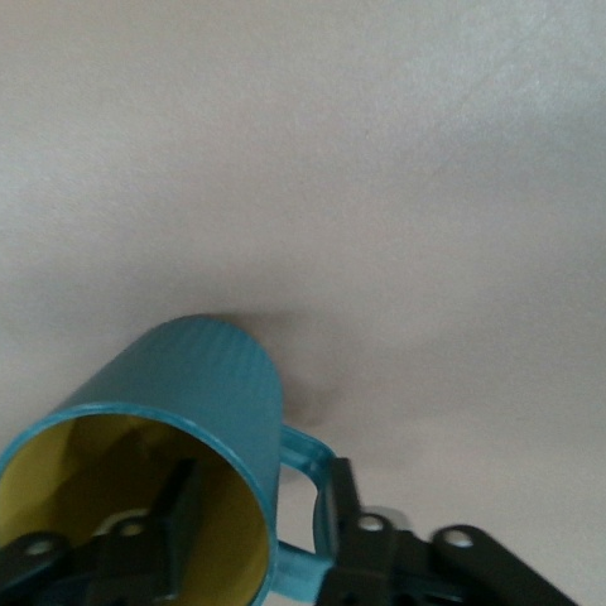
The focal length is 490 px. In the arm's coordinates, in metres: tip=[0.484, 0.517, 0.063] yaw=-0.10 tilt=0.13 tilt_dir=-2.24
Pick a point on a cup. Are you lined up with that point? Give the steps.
Cup: at (184, 390)
Going straight down, the gripper lands at: (262, 482)
Offset right in the picture ≈ -0.018 m
Offset up in the picture ≈ 0.040 m
Picture right, in the arm's axes = (cos(yaw), sin(yaw)) = (cos(-0.10), sin(-0.10)) = (0.995, -0.100)
Picture up, in the arm's axes = (-sin(yaw), cos(yaw)) = (0.100, 0.995)
Move = offset right * picture right + offset up * picture up = -0.018 * (0.995, -0.100) + 0.040 * (0.100, 0.995) = (-0.014, 0.042) m
Target = tip + move = (0.484, 0.517) + (-0.014, 0.042) = (0.470, 0.559) m
Distance to move = sqrt((-0.014)^2 + 0.042^2) = 0.044 m
Lined up (within 0.02 m)? 0.044 >= 0.02, so no
